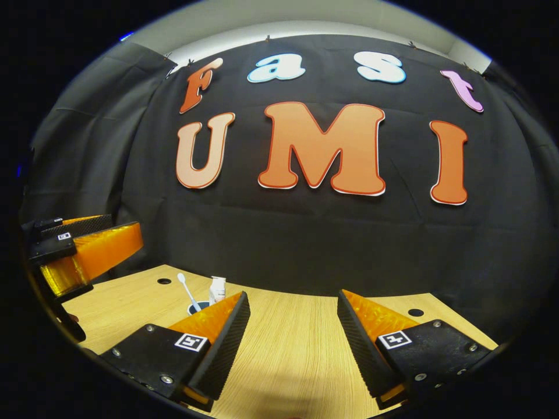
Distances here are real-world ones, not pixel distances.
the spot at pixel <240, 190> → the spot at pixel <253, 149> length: 15 centimeters.
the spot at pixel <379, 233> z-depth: 45 centimeters.
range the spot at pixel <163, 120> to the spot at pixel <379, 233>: 103 centimeters.
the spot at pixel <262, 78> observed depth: 51 centimeters.
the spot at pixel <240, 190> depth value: 54 centimeters.
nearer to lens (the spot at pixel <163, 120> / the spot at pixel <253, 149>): The spot at pixel <253, 149>.
